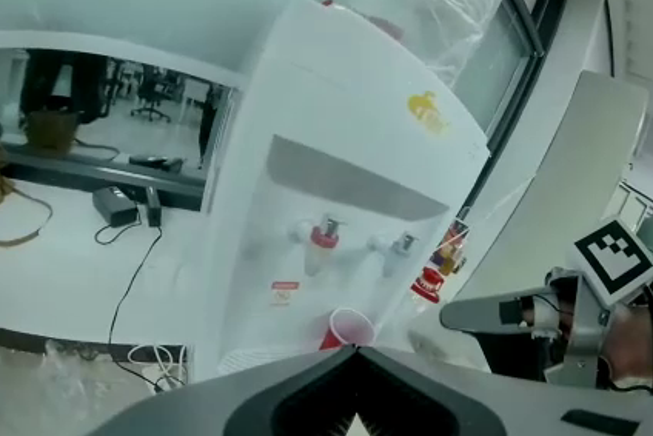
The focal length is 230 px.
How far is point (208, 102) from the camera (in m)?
0.66
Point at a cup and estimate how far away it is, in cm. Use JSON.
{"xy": [348, 328], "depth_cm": 35.3}
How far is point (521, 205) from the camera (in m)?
1.15
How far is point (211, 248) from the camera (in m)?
0.17
